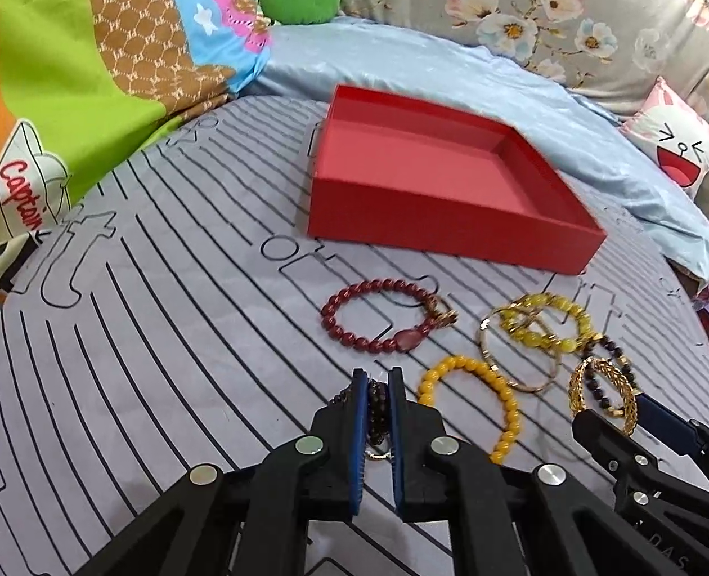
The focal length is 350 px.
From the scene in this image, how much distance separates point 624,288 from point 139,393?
1.342ft

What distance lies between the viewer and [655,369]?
0.683 ft

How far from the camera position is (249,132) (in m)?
0.344

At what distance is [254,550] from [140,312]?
17.4 centimetres

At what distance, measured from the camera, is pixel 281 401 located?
16.1 centimetres

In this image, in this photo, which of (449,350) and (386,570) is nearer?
(386,570)

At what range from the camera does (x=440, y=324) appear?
206 mm

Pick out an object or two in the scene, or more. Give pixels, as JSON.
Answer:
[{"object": "small dark purple beaded bracelet", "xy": [376, 412]}]

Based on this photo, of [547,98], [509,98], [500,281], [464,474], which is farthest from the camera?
[547,98]

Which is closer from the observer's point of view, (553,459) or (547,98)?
(553,459)

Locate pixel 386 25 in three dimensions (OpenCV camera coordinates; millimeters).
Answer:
(95, -926, 963)

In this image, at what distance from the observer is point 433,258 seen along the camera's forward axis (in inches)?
9.77

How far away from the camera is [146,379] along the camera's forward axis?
0.151 metres

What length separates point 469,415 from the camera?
0.170m

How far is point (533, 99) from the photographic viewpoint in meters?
0.692

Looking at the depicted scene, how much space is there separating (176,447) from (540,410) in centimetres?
20.0

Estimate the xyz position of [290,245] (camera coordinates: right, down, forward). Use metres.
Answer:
(-0.044, -0.029, 0.235)

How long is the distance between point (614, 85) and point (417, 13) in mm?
794
